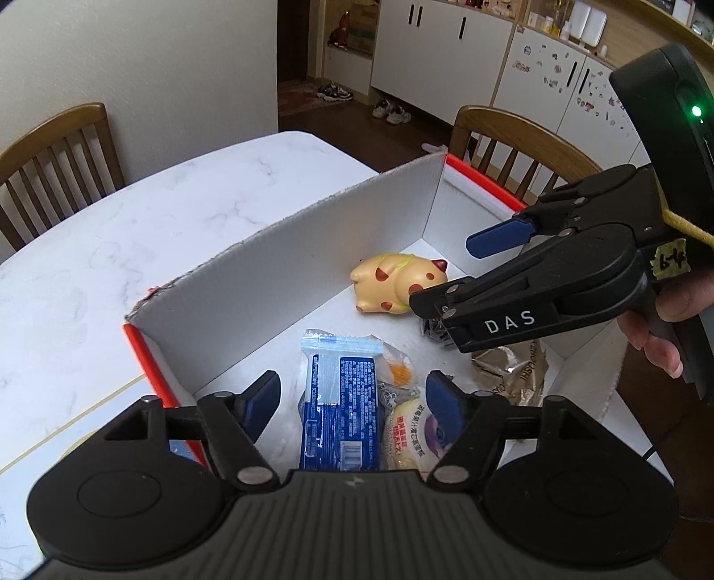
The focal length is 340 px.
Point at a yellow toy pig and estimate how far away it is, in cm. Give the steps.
Location: (395, 287)
Edge pixels: (398, 253), (400, 314)
Apparent size = sqrt((400 - 398)**2 + (314 - 253)**2) = 61 px
Physical size ~ 4.8 cm
Depth = focal length * physical size / apparent size = 340 * 4.8 / 61 = 26.8 cm
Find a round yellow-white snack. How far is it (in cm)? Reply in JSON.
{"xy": [411, 439], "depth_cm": 17.4}
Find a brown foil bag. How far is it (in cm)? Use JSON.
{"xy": [512, 374], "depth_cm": 21.6}
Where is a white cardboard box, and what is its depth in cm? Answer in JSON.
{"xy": [277, 272], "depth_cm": 21.6}
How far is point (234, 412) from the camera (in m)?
0.097
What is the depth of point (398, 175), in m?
0.242
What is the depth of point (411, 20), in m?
1.542
